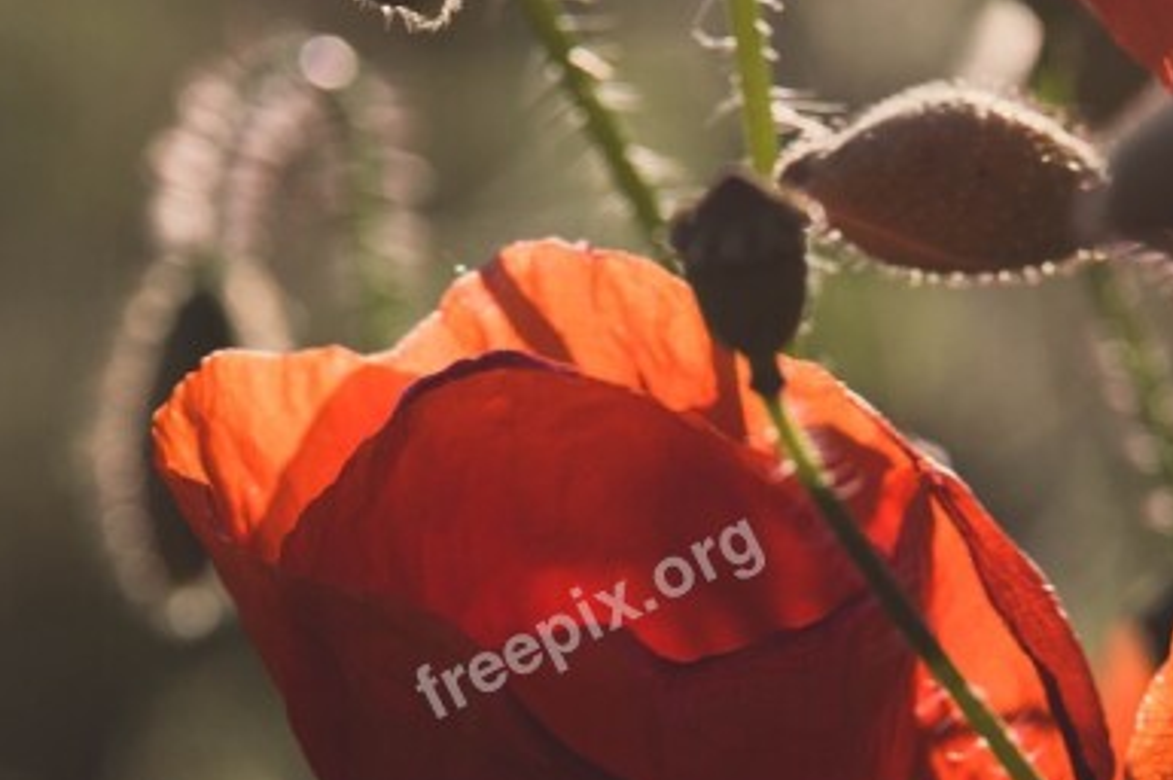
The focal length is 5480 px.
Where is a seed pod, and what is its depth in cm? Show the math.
Pixel: (952, 184)
Edges: (781, 169), (1089, 190)
Span in the image = √((1089 − 781)² + (190 − 169)²) = 309 px
True span ≈ 2.0 cm
Distance from the camera = focal length × true span ÷ span in the image = 5480 × 2.0 ÷ 309 = 35.5 cm
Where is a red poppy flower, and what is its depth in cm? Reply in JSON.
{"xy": [650, 656], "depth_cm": 33.4}
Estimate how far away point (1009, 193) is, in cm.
35.5
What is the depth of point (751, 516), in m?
0.334
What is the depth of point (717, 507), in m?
0.335
